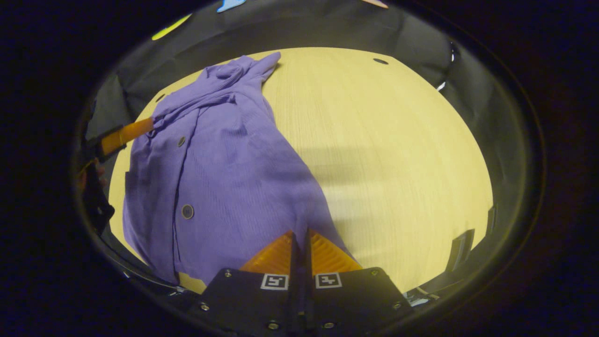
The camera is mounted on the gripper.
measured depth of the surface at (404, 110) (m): 0.205
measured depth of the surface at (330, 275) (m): 0.066
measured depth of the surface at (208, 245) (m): 0.133
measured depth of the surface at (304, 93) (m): 0.231
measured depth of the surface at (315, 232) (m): 0.128
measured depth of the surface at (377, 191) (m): 0.151
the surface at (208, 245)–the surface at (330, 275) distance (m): 0.146
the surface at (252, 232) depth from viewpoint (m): 0.140
